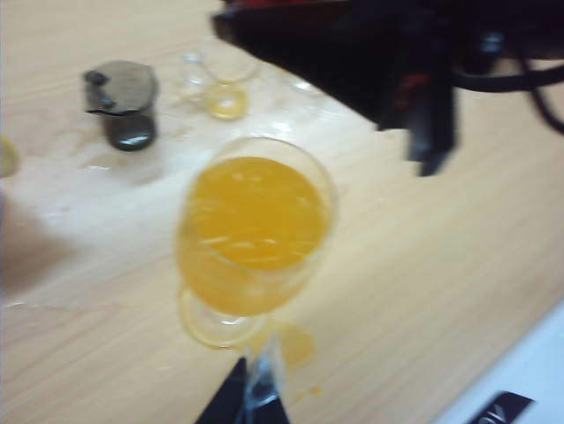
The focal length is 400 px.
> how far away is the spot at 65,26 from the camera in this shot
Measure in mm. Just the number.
437
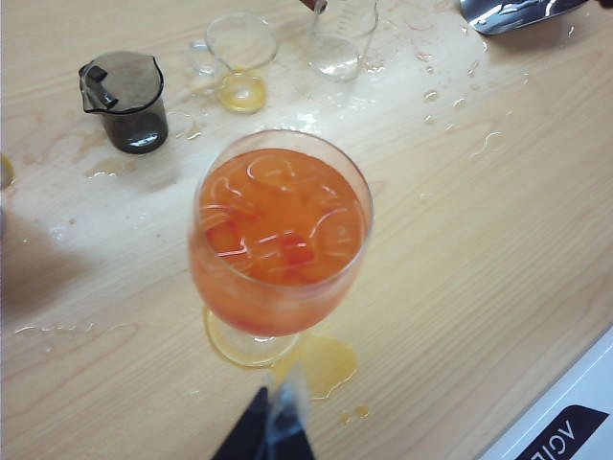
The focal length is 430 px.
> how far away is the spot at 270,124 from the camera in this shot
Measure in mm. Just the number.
410
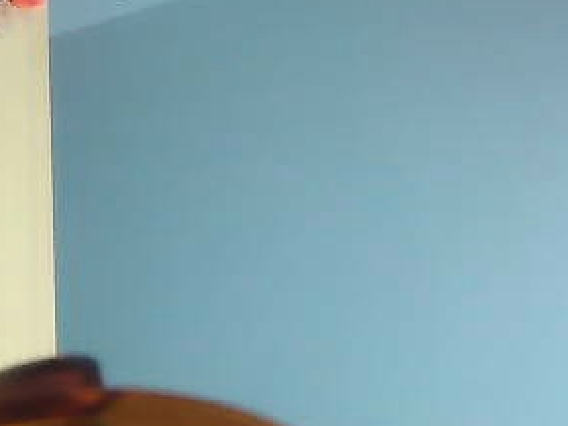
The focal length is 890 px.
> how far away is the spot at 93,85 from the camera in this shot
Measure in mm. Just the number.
2510
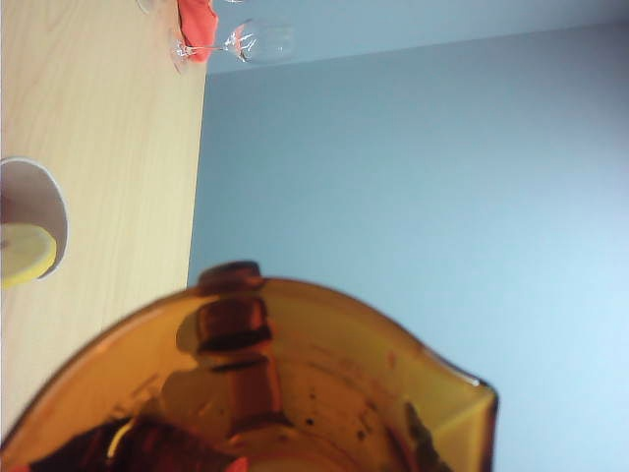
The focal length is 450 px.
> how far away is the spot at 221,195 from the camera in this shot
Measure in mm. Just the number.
2141
